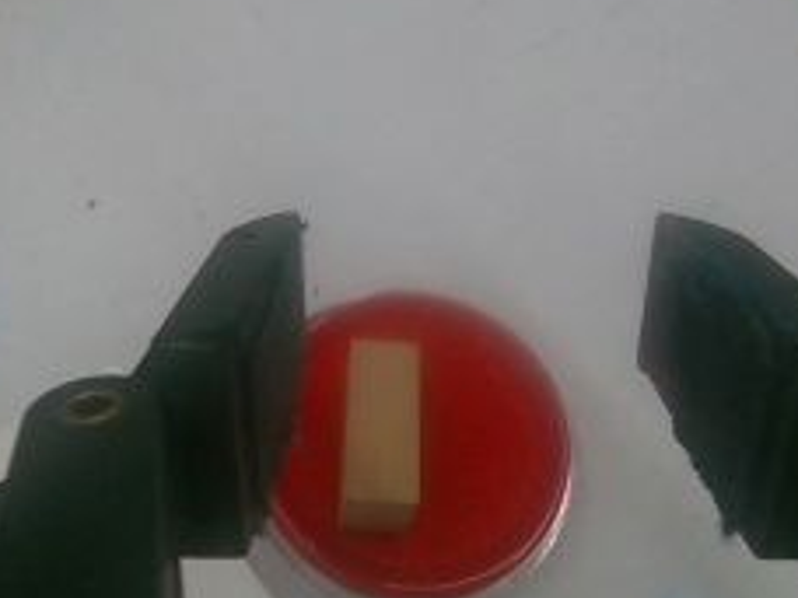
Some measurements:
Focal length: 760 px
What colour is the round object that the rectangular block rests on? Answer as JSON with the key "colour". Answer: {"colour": "red"}
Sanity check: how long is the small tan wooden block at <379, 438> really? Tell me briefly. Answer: Roughly 3.9 centimeters.
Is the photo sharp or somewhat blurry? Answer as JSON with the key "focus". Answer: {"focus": "somewhat blurry"}
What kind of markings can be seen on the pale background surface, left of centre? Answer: A few small dark specks
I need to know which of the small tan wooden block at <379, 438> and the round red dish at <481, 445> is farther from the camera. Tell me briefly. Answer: The round red dish.
